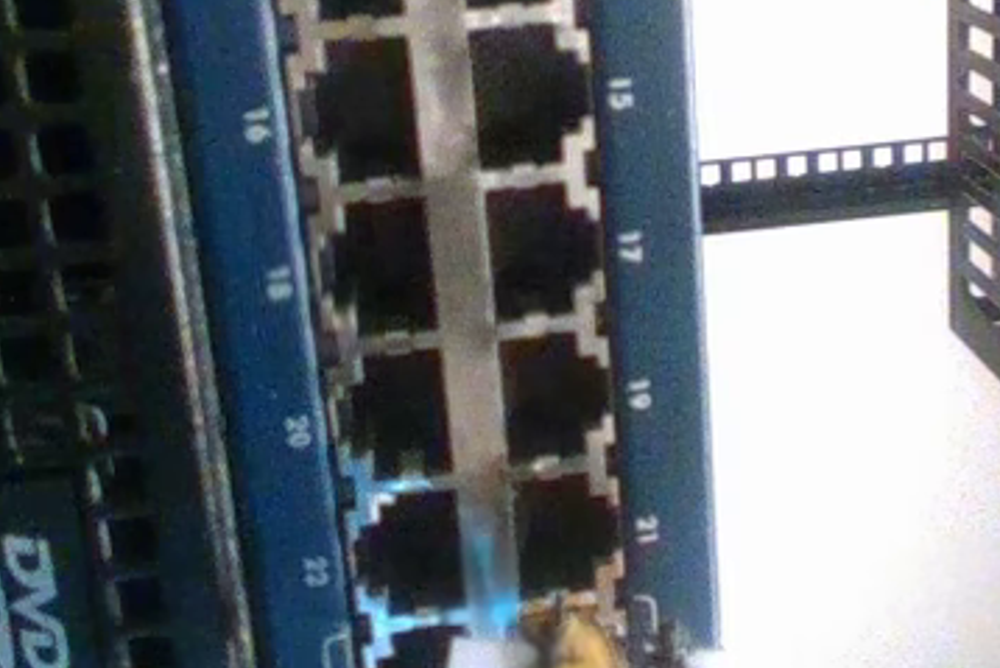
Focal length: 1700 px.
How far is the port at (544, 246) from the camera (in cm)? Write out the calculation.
True size ≈ 1.2 cm
Opposite edges: (539, 189), (551, 314)
Size in the image = √((551 − 539)² + (314 − 189)²) = 126 px
Distance from the camera = focal length × true size ÷ size in the image = 1700 × 1.2 ÷ 126 = 16.2 cm
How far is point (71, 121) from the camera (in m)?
0.133
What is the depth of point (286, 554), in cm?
15.7
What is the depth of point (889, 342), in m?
2.557
